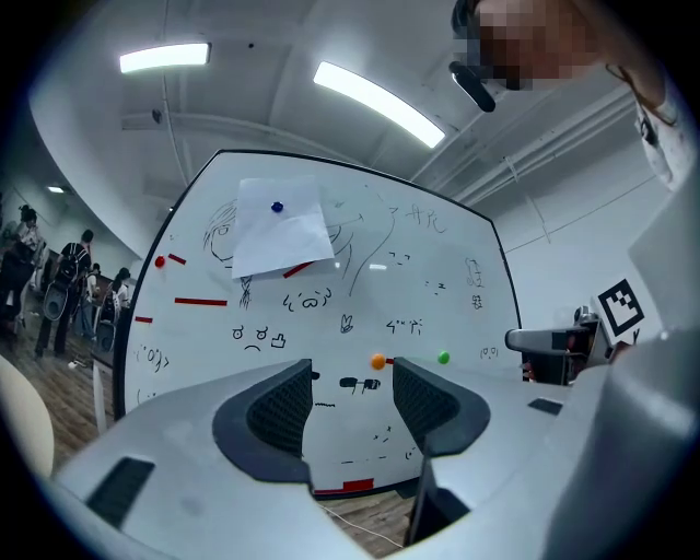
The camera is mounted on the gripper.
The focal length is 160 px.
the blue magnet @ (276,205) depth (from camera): 14.5 inches.
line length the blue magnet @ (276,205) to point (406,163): 94.5 inches.
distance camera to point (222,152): 15.9 inches.
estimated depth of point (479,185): 59.0 inches.
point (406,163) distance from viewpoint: 78.9 inches.
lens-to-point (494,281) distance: 19.4 inches.
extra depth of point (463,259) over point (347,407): 8.5 inches.
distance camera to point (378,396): 11.1 inches.
